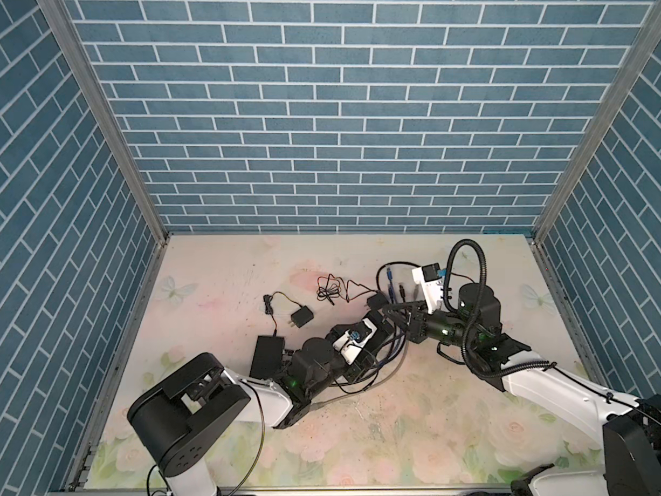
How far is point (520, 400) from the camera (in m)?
0.906
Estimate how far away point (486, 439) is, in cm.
85.1
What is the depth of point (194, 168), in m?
1.096
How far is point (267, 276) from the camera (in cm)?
114.2
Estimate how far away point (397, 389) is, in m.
0.921
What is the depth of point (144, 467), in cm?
81.5
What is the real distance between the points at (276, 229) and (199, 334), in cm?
42.1
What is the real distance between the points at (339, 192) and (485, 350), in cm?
66.2
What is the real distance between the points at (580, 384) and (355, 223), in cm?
83.2
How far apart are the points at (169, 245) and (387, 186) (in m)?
0.686
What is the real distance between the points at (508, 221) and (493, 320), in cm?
70.1
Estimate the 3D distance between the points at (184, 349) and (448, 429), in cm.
65.0
